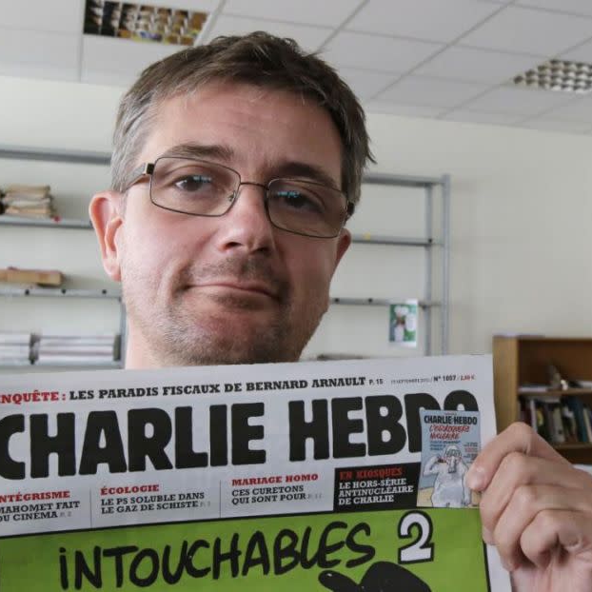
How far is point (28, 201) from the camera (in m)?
3.850
